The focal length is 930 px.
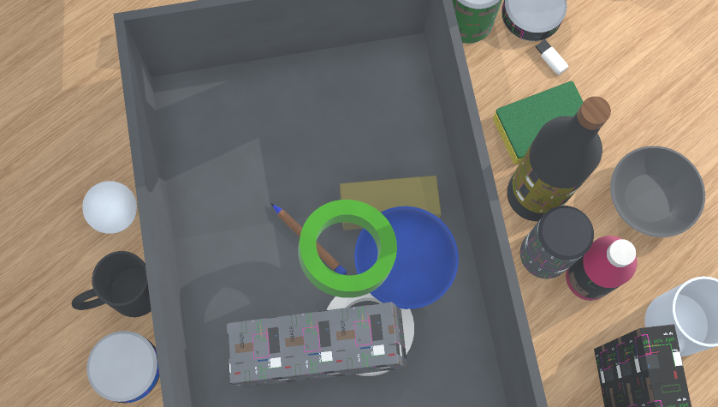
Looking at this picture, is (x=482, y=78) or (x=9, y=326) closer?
(x=9, y=326)

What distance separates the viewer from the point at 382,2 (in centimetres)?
117.9

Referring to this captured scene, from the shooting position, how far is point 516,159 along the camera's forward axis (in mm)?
1222

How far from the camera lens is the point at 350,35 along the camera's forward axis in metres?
1.252

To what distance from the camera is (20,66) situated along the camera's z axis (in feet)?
4.146

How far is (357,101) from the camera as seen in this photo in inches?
49.49

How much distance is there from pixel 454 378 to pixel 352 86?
0.411 metres

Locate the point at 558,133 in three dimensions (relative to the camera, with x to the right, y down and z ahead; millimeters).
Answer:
(217, -76, 1014)

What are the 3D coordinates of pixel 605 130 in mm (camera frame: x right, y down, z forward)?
(333, -98, 1256)

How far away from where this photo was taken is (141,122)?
3.604 ft

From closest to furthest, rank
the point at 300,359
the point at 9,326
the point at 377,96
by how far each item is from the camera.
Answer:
the point at 300,359 → the point at 9,326 → the point at 377,96

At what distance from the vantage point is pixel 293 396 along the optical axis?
3.773ft

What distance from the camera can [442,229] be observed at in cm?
113.3

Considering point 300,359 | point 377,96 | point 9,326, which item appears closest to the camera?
point 300,359

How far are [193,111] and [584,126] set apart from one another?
542mm

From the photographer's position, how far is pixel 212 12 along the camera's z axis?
44.11 inches

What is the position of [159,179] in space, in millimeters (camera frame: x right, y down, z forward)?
(-250, -30, 1168)

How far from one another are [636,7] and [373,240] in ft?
1.682

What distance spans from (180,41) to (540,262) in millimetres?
527

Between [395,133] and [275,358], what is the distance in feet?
1.157

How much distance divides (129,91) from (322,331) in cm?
35.5
